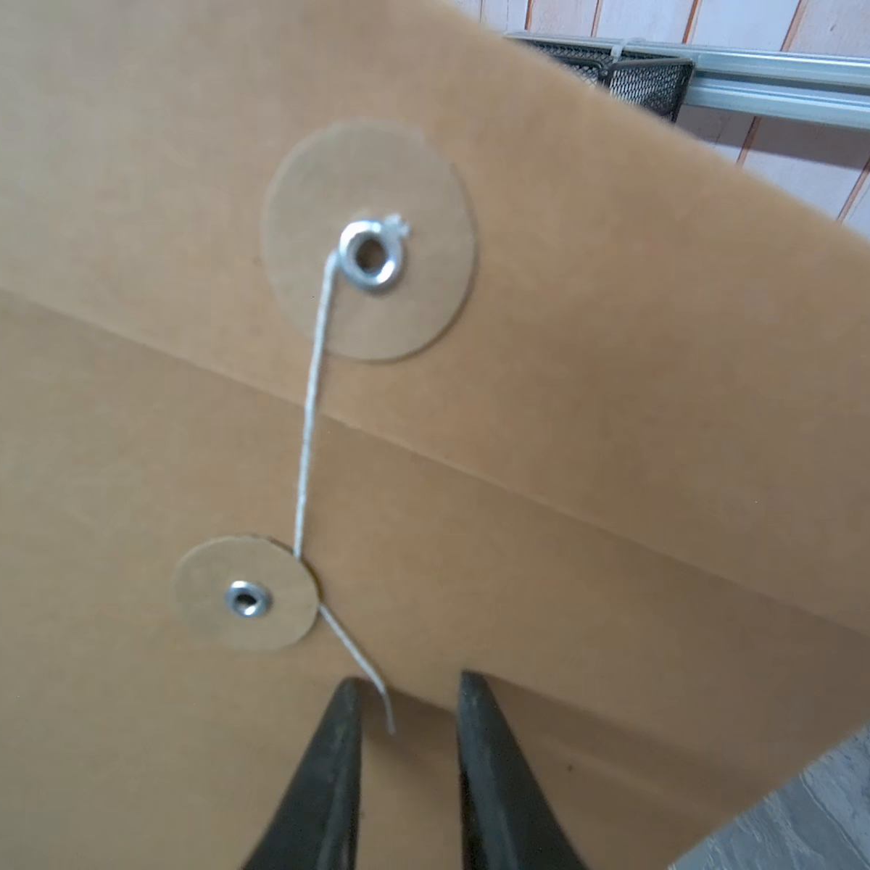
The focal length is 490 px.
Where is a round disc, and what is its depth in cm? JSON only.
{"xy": [228, 560], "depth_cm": 8.4}
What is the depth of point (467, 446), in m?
0.075
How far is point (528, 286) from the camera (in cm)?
6.5
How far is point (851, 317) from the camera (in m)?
0.064
